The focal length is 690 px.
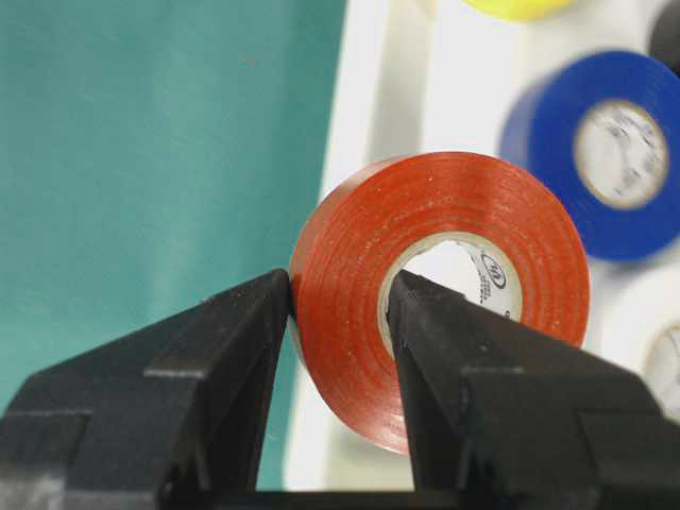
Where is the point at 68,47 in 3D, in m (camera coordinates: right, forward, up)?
(-0.082, 0.212, 0.067)

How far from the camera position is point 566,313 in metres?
0.164

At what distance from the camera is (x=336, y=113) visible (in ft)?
0.765

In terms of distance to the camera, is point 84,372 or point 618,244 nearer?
point 84,372

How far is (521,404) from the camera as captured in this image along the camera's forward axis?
81mm

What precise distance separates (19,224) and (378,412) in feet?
0.409

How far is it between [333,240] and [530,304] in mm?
50

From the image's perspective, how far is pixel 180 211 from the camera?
219 mm

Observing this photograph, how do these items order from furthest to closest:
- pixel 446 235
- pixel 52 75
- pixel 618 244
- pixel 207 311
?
1. pixel 618 244
2. pixel 52 75
3. pixel 446 235
4. pixel 207 311

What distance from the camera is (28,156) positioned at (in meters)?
0.207

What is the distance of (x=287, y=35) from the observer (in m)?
0.230

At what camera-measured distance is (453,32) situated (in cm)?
24.3

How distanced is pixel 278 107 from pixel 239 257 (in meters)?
0.051

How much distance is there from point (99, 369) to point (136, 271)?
0.423 feet

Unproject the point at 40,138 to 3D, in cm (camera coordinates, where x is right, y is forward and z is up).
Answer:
(-8.9, 20.8, 3.8)

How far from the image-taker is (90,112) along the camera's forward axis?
213mm

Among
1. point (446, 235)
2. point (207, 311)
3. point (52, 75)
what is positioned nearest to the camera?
point (207, 311)

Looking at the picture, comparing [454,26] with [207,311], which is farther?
[454,26]

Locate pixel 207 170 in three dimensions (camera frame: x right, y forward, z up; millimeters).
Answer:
(-41, 221, 30)

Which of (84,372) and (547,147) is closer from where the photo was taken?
(84,372)

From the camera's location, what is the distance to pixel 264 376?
5.31 inches

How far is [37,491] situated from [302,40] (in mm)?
184

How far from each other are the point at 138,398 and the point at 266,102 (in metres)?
0.161
